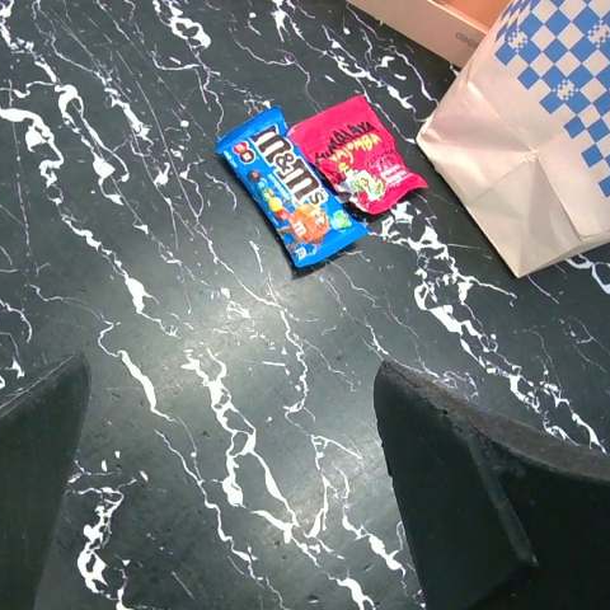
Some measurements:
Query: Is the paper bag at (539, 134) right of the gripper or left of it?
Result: Right.
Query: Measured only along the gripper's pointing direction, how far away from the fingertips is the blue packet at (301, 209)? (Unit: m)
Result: Approximately 0.232 m.
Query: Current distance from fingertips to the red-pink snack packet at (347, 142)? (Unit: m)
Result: Distance is 0.332 m.
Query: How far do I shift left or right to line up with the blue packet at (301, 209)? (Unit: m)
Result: Estimate: 0.053 m right.
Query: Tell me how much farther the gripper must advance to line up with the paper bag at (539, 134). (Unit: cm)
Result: The paper bag at (539, 134) is 24.2 cm ahead.
